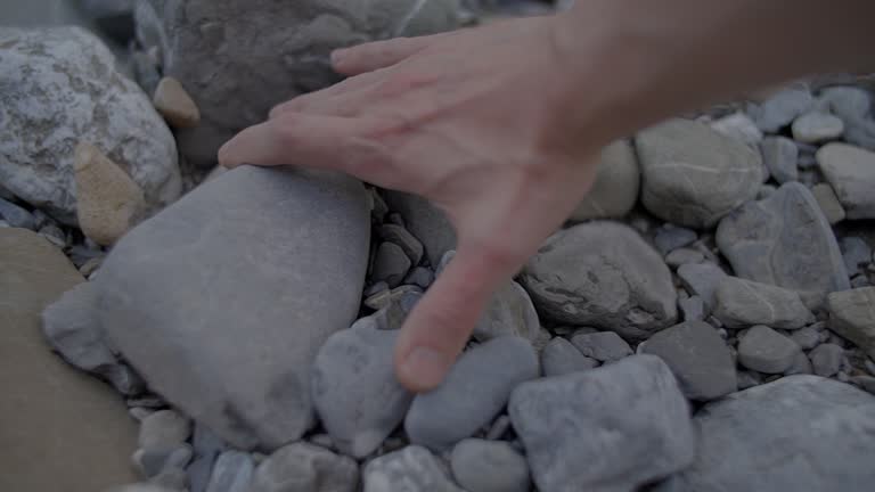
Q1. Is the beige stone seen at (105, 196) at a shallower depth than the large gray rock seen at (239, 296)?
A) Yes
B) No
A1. B

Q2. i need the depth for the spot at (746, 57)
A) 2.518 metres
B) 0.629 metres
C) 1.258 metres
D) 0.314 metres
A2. D

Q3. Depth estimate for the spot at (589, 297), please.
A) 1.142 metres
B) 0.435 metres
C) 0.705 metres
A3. B

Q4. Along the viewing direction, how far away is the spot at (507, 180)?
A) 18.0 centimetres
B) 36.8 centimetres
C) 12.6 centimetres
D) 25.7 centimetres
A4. B

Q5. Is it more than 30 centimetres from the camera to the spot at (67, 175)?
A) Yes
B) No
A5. A

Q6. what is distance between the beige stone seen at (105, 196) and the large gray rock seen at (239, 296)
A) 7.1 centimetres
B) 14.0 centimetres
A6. B

